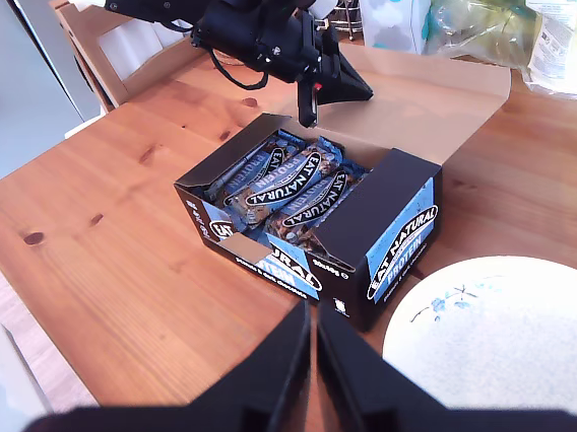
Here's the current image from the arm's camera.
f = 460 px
Question: Is the spot at 146,25 nearer to the camera than the spot at 319,193, or the other way round?
Answer: The spot at 319,193.

Question: Could you estimate how far the spot at 198,54 is from the camera in centimetres? No need to be exact.
Answer: 96cm.

Question: is the camera less than 20cm away from the spot at 407,315
Answer: No.

Question: Judge whether the spot at 167,185 lies more than 100cm away from the camera.
Answer: No.

Question: What's the distance between the spot at 319,193 and the spot at 532,335 in centimetres? No need to be exact.
Answer: 22cm.

Question: Can you tell how far the spot at 478,201 is from the camera in centimetres? No need to be exact.
Answer: 48cm.

Question: Range to the spot at 532,335 in centimetres? No need to be exact.
Answer: 35cm.

Question: how far between the spot at 478,201 and the spot at 146,25
I need it in centimetres. No need to be exact.
Answer: 72cm.

